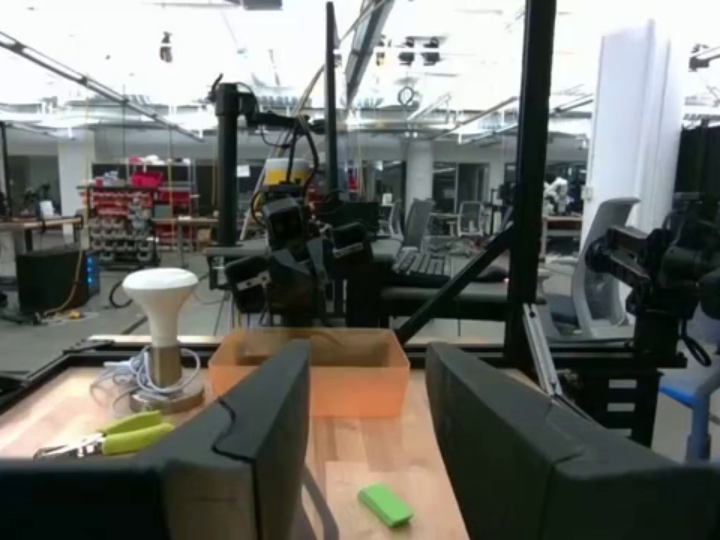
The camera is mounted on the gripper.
Query: The point at <654, 200> vs the point at <414, 170>: is the first one nearer the camera?
Result: yep
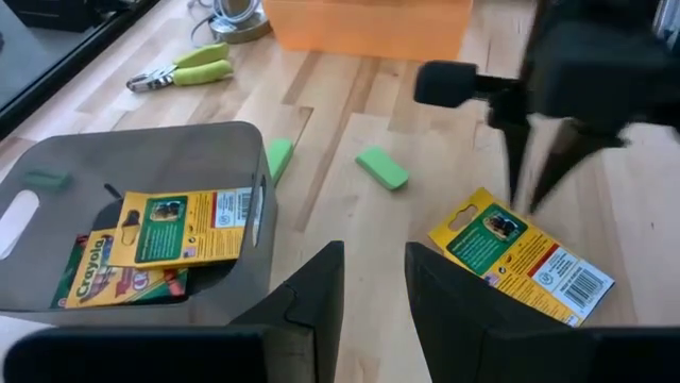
Query: The point at <94, 46> vs the point at <323, 219>: is the first one nearer the camera?
Result: nope
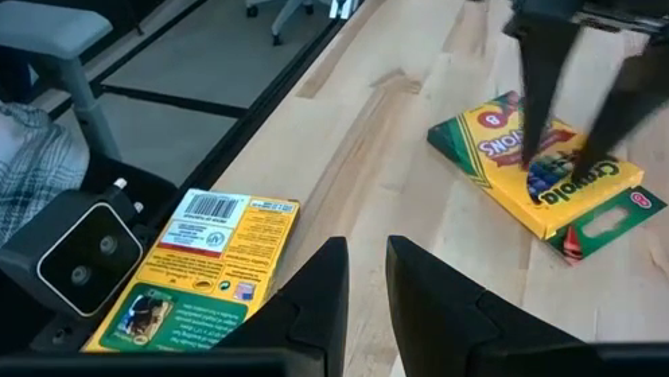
Query: The point at <139, 18> vs the point at <69, 240>: is the first one nearer the camera?
Result: nope
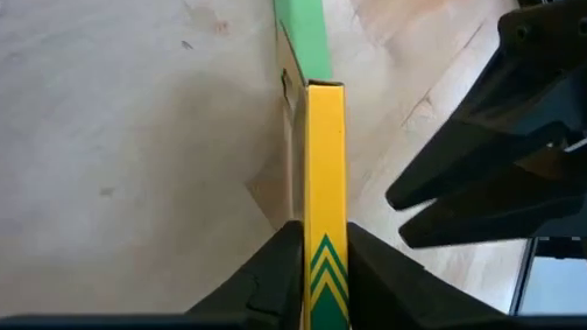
Query: The point at <145, 156> vs the point at <12, 114>: is the first one nearer the camera?
Result: nope
